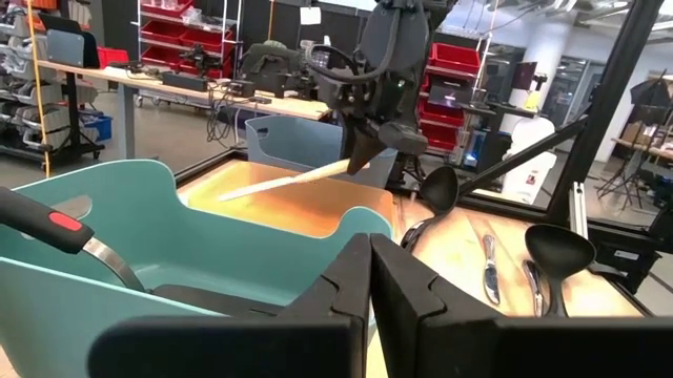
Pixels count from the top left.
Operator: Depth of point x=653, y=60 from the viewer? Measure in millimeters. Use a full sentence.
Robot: From where the picture was taken, point x=653, y=60 is about 3458 mm away.
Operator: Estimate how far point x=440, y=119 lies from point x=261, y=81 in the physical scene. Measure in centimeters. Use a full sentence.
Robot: The distance separating point x=261, y=81 and point x=440, y=119 is roughly 189.8 cm.
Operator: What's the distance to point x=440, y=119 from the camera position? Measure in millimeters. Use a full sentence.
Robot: The estimated depth of point x=440, y=119 from the camera is 3568 mm.
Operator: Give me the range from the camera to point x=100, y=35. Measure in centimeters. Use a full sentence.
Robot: The range from the camera to point x=100, y=35 is 357.3 cm.
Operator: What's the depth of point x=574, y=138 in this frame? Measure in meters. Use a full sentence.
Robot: The distance between the lens and point x=574, y=138 is 0.702 m.
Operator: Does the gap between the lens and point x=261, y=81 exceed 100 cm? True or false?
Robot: True.
